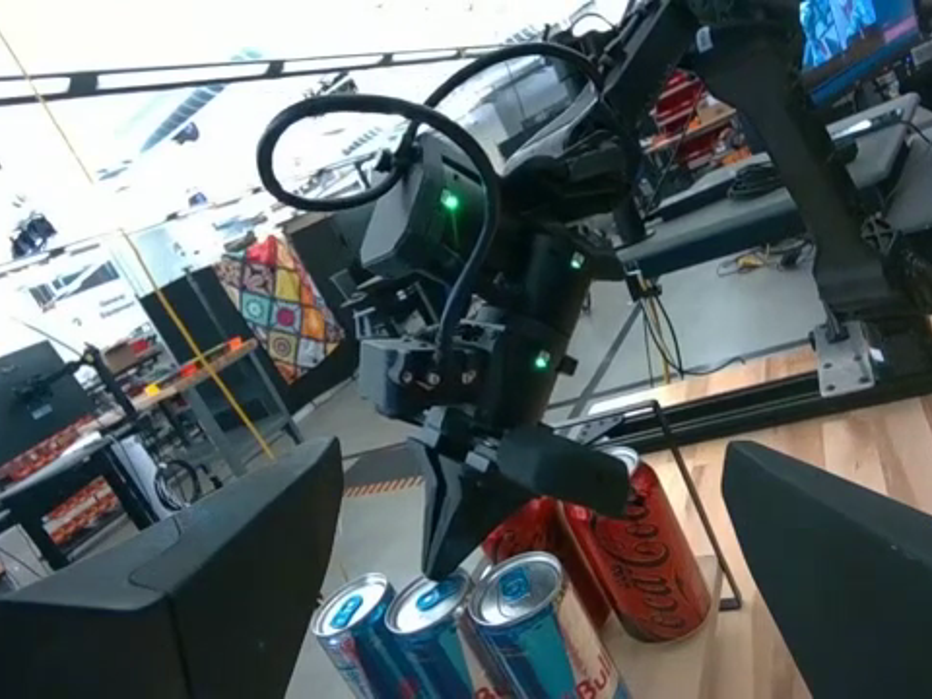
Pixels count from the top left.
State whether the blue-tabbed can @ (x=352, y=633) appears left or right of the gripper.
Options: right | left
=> left
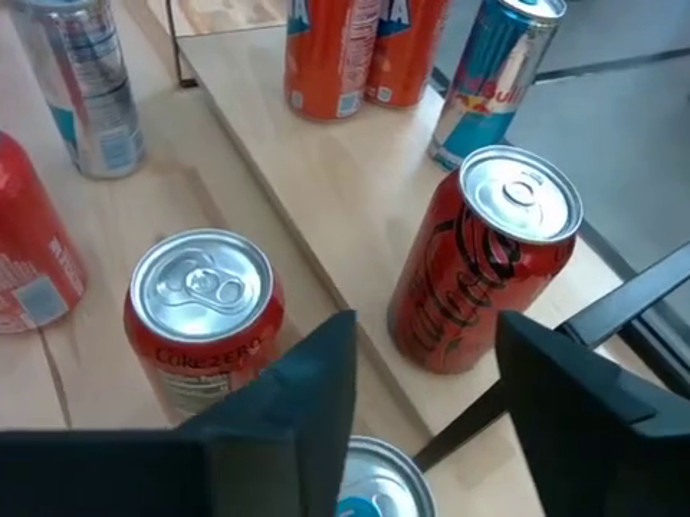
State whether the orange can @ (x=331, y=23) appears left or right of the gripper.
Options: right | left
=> left
